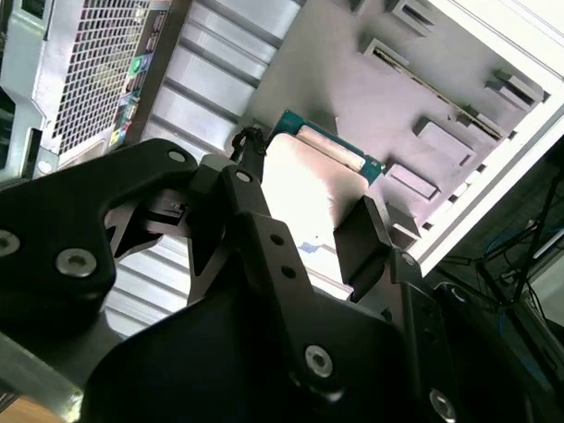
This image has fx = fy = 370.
**Which lies at a shorter distance from the camera: the spot at column 443, row 163 or the spot at column 413, row 347?**
spot at column 413, row 347

**How far is the spot at column 199, row 4 from where the picture was taken? Report lengths in millimeters.**
305

**How far from the camera would you say the spot at column 431, row 350 is? Report lengths in millimeters.**
82

**Measure how far the spot at column 19, row 95 and the spot at column 8, row 195 are from each other. Report lengths in millimeters.**
147

**How far do you reckon the spot at column 413, row 347 is from the spot at column 431, row 350? Report lengths in millimeters.**
5

